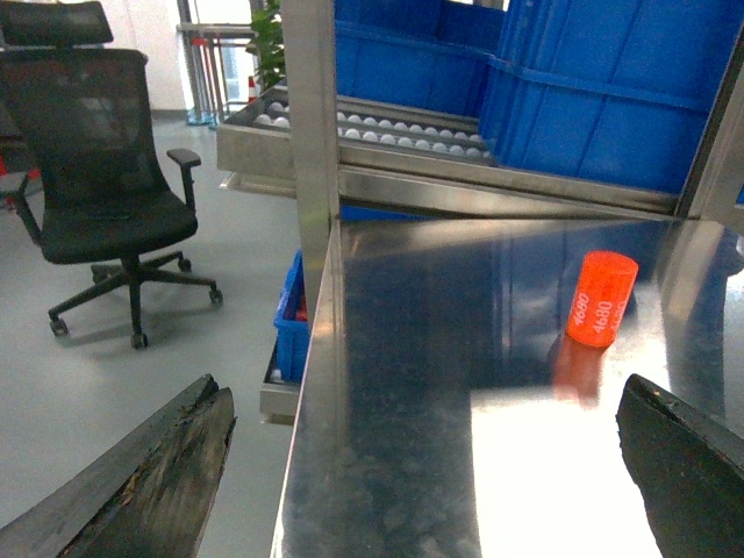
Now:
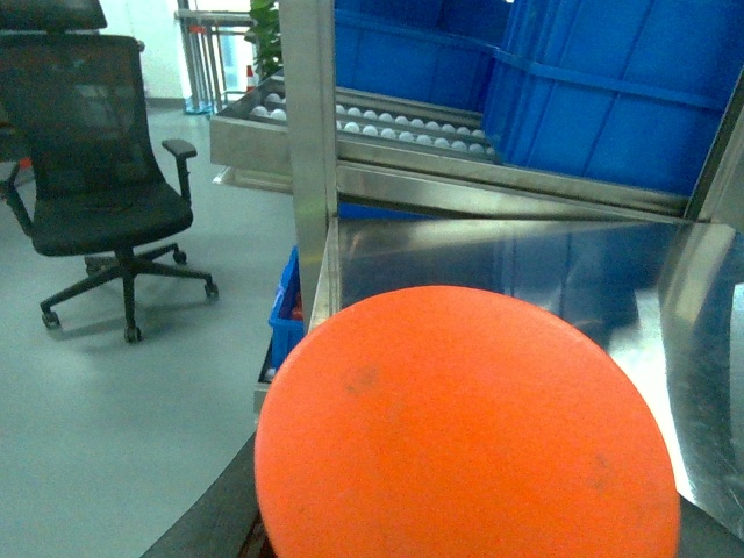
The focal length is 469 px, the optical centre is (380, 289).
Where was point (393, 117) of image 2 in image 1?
[392, 124]
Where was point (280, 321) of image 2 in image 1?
[285, 322]
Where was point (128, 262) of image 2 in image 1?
[134, 269]
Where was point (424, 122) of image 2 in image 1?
[423, 128]
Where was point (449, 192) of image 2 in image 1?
[447, 193]
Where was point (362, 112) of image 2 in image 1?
[362, 119]
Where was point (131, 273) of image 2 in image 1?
[137, 281]
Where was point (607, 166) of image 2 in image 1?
[599, 167]
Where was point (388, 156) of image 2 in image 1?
[388, 160]
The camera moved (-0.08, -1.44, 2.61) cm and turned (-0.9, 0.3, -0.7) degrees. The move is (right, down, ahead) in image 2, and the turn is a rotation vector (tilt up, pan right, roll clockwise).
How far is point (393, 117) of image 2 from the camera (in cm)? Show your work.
Same point in image 1: (392, 124)
Lens distortion: small
Without the rotation = (392, 124) rotated by (0.9, -0.3, 0.7) degrees = (392, 116)
Disparity in x = 392 - 393 = -1 px, too small to triangulate
Depth by eye ~ 107.8 cm
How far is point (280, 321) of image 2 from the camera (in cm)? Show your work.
Same point in image 1: (285, 322)
Lens distortion: small
Without the rotation = (285, 322) rotated by (0.9, -0.3, 0.7) degrees = (282, 313)
Disparity in y = 313 - 321 = -8 px, too small to triangulate
Depth by eye ~ 94.6 cm
